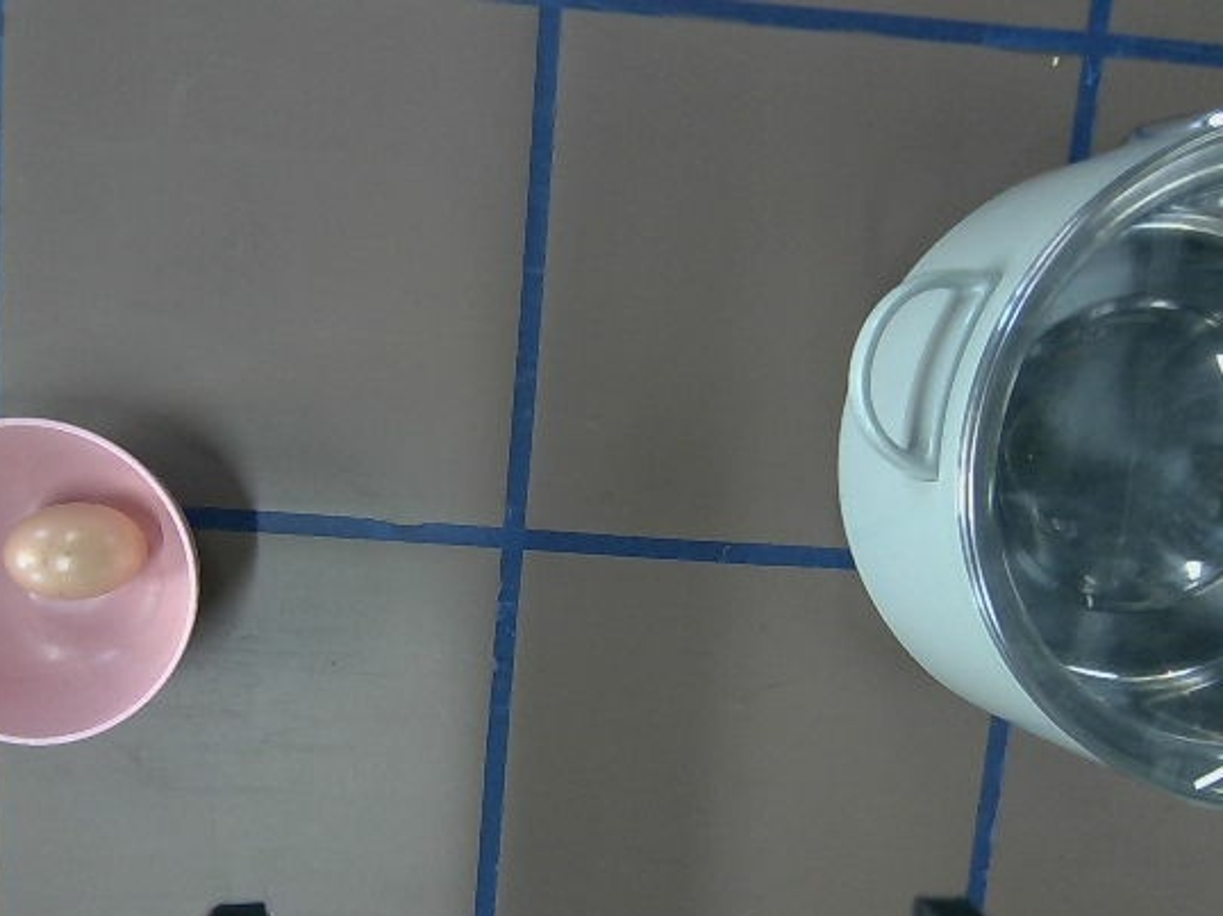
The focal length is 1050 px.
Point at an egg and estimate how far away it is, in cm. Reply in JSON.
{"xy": [73, 551], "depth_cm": 44.2}
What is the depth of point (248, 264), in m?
0.467
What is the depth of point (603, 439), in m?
0.481
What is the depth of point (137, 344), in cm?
47.1
